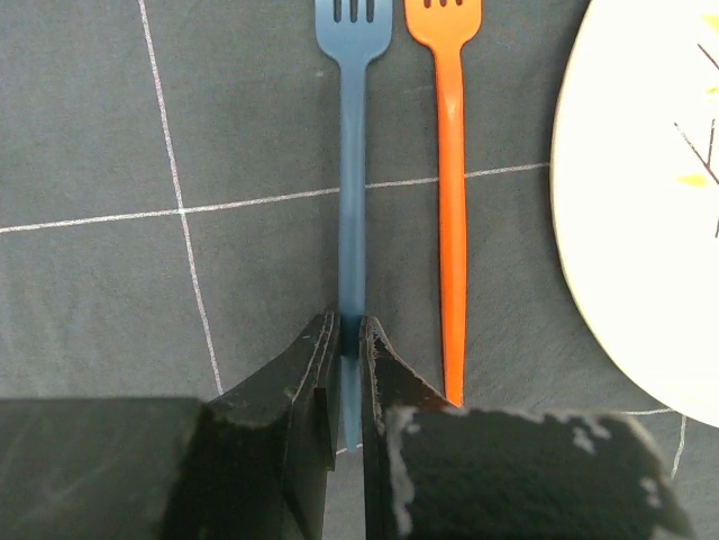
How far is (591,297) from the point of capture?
5.85 inches

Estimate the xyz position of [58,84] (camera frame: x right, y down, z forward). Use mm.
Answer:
(-90, -56, 128)

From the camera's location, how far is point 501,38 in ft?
0.434

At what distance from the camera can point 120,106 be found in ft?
0.427

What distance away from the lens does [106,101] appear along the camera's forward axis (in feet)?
0.426

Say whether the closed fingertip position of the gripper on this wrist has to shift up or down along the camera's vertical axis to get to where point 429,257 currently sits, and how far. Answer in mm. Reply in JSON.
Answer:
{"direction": "up", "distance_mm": 22}

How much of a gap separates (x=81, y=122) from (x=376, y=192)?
0.302 feet

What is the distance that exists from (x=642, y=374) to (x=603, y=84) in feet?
0.328

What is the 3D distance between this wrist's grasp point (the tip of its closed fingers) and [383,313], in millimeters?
12

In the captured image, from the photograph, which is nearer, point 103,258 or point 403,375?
point 403,375

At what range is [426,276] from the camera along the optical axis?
0.495 ft

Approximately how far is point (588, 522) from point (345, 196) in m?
0.115

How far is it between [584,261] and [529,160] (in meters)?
0.039

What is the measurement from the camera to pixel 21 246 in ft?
0.461

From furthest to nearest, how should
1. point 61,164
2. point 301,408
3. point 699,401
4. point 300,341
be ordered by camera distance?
1. point 699,401
2. point 61,164
3. point 300,341
4. point 301,408

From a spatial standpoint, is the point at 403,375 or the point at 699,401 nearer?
the point at 403,375

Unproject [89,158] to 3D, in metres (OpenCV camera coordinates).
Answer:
(-0.085, -0.036, 0.134)

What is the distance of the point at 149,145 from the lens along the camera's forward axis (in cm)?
13.3

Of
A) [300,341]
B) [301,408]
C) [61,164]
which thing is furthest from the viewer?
[61,164]

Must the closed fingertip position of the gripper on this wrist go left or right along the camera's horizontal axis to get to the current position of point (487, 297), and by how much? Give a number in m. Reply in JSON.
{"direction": "right", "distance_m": 0.048}

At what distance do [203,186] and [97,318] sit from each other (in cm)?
6.0

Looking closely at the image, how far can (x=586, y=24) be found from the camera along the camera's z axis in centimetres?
12.4

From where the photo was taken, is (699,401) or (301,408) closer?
(301,408)

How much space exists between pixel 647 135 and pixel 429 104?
0.070 m

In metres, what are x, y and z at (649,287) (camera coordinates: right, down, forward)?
(0.099, 0.005, 0.151)

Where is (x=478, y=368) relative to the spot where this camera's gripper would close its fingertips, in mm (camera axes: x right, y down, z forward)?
(47, 19, 13)

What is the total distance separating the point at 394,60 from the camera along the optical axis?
132 mm
